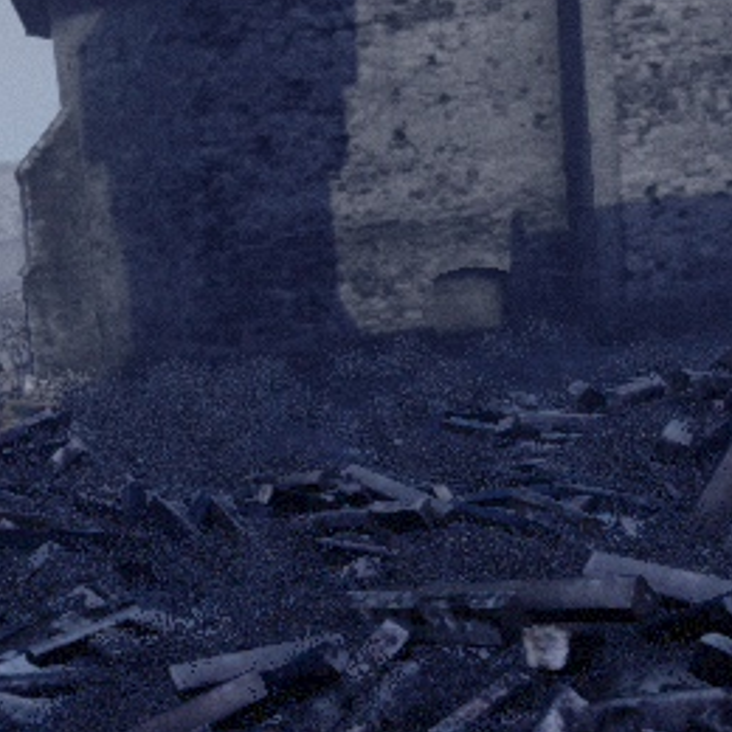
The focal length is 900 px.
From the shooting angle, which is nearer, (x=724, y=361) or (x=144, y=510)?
(x=144, y=510)

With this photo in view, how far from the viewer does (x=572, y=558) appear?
21.3ft

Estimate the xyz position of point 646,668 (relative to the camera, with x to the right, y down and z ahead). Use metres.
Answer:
(1.31, 1.49, 5.02)

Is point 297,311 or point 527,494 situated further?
point 297,311

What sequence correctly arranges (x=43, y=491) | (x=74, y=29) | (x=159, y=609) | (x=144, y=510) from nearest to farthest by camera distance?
1. (x=159, y=609)
2. (x=144, y=510)
3. (x=43, y=491)
4. (x=74, y=29)

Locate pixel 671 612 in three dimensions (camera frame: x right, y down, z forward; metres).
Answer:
(1.60, 1.35, 5.63)

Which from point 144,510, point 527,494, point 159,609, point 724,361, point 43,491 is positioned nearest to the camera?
point 159,609

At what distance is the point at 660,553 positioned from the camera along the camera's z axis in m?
6.36

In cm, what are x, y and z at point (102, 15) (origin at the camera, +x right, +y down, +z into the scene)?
(-459, -614, 1481)

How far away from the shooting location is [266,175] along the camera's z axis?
581 inches

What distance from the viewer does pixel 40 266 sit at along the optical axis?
15.5m

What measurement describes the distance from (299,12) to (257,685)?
489 inches

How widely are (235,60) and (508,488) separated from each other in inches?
357

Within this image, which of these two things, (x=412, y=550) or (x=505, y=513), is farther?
(x=505, y=513)

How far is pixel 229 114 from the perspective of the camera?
14.4 metres

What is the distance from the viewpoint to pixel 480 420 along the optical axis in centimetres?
1106

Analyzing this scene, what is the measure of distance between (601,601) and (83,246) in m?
13.0

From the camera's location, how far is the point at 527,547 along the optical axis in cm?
644

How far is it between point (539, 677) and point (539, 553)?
4.78 ft

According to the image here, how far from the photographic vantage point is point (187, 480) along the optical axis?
9014 millimetres

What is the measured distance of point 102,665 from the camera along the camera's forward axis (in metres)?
5.10

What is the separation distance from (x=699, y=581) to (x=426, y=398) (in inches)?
239

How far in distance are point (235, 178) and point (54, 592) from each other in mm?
9321
